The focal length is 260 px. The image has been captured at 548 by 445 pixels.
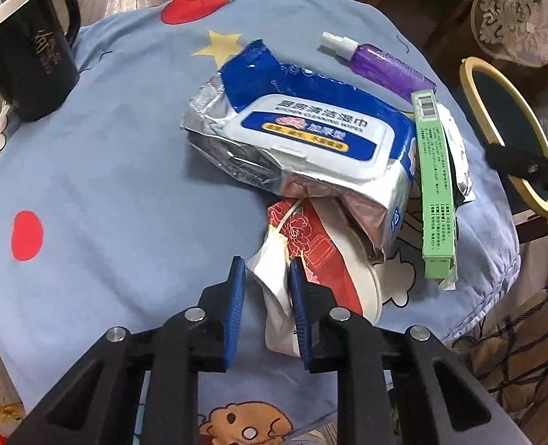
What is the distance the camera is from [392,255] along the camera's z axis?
0.562ft

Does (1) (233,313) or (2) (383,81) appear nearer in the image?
(1) (233,313)

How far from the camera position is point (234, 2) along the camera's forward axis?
0.219 m

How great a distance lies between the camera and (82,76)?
0.168 m

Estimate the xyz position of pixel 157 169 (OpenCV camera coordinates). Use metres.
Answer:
(-0.078, -0.035, 0.159)

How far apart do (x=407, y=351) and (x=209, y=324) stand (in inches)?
2.47

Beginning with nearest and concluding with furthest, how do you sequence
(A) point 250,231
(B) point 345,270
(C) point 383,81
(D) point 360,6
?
1. (B) point 345,270
2. (A) point 250,231
3. (C) point 383,81
4. (D) point 360,6

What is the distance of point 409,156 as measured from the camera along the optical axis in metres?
0.138

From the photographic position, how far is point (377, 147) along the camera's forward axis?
128 millimetres

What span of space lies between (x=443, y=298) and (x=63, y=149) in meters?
0.316

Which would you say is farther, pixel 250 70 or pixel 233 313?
pixel 250 70

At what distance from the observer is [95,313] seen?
12.6cm

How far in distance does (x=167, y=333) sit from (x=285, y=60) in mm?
227

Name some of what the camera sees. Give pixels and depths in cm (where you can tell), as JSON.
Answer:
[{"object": "black mug", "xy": [22, 54]}, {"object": "red-and-white wrapper", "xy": [305, 240], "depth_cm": 13.8}]

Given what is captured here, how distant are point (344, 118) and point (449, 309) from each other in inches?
6.39

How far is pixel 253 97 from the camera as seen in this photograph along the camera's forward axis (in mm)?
164

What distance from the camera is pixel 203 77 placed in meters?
0.189

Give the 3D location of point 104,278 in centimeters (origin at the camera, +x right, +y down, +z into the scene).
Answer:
(-10.3, 3.6, 13.3)
